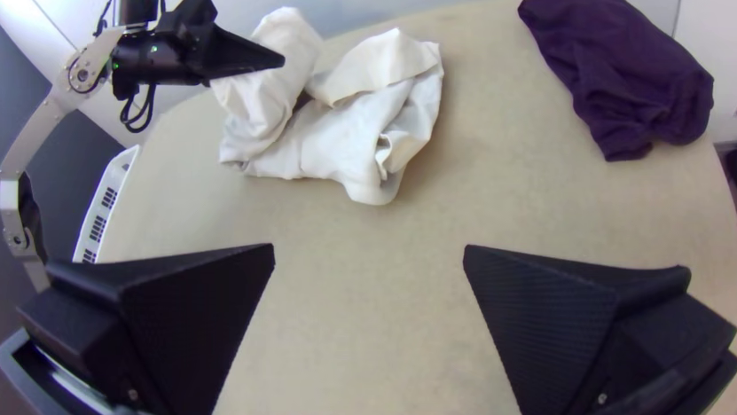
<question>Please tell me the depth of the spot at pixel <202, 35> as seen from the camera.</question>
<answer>8.6 in</answer>
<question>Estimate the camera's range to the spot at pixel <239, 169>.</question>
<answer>16.7 in</answer>
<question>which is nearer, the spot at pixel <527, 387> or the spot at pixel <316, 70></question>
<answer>the spot at pixel <527, 387></answer>
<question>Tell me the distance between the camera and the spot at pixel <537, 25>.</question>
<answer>11.5 in</answer>
